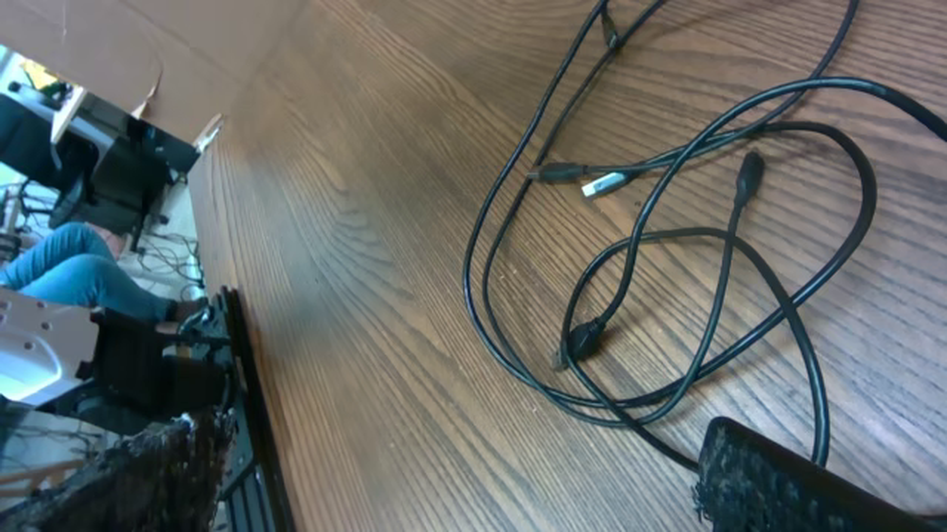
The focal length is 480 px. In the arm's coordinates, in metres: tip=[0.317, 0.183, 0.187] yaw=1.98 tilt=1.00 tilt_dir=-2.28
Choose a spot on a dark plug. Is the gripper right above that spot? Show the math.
Dark plug: pixel (586, 333)
Where the gripper would land: (689, 464)
Error right in the image ≈ -0.042 m
Error up in the image ≈ 0.072 m
Image right, in the arm's axes = (cos(yaw), sin(yaw)) = (cos(1.98), sin(1.98)) = (-0.398, 0.917)
Image up, in the arm's axes = (-sin(yaw), cos(yaw)) = (-0.917, -0.398)
Move = error right × image right + error up × image up = -0.042 × (-0.398, 0.917) + 0.072 × (-0.917, -0.398) = (-0.049, -0.067) m
Target = tip + move = (0.317, 0.183) + (-0.049, -0.067) = (0.268, 0.116) m
Distance to move = √((-0.049)² + (-0.067)²) = 0.083 m
Lined up (within 0.02 m)? 0.083 ≥ 0.02, so no
